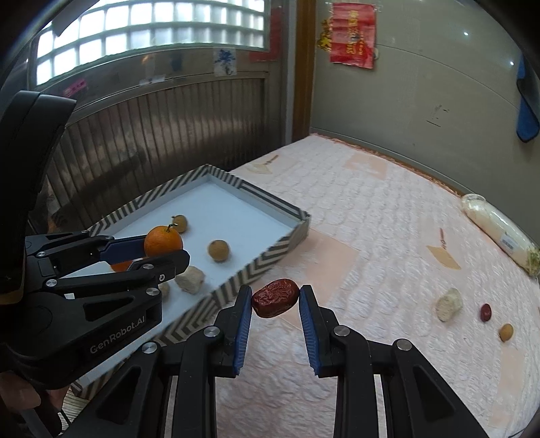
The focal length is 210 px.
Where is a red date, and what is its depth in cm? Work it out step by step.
Position in the image: (280, 294)
Endpoints: (255, 311), (296, 285)
Size in the image = √((296 − 255)² + (311 − 285)²) = 49 px
True size ≈ 2.8 cm
Distance from the camera = focal length × true size ÷ size in the image = 210 × 2.8 ÷ 49 = 12.0 cm
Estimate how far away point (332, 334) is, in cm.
7.6
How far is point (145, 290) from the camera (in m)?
0.09
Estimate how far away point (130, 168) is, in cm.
34.2
